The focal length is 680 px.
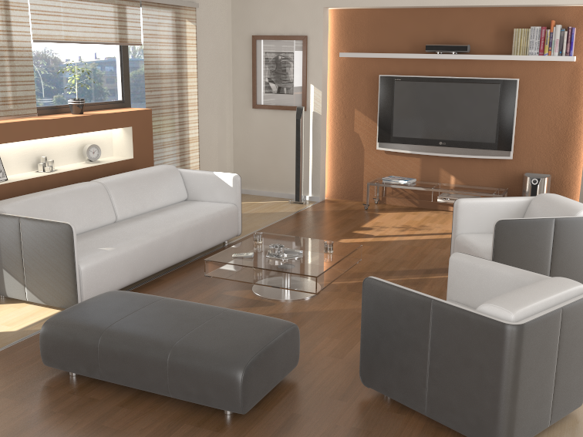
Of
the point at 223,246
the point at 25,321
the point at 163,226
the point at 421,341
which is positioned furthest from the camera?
the point at 223,246

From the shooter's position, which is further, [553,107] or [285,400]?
[553,107]

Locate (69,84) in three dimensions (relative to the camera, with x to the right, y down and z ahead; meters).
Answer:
(-2.08, -1.26, 6.51)

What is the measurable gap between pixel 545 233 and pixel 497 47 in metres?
3.31

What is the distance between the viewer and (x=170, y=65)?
7439 mm

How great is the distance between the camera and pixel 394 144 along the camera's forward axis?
26.6ft

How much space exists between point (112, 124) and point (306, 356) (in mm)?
3515

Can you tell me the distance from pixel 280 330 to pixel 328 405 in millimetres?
464

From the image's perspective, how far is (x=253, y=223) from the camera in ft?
24.2

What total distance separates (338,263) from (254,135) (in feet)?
13.3

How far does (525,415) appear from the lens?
3032mm

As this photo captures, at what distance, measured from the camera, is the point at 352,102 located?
27.2 feet

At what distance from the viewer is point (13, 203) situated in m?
4.97

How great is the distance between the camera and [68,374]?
3.87 m

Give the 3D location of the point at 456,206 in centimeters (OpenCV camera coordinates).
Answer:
(133, -10, 544)

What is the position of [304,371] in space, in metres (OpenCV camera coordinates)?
(0.08, 0.88, 3.91)

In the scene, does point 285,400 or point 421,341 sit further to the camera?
point 285,400

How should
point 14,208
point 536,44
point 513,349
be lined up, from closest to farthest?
point 513,349
point 14,208
point 536,44

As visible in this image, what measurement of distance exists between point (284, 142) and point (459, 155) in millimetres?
2170

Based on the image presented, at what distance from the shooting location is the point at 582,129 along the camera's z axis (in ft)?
23.7

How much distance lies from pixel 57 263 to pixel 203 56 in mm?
4051

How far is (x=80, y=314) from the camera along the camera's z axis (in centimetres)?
383

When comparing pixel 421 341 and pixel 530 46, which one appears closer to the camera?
pixel 421 341
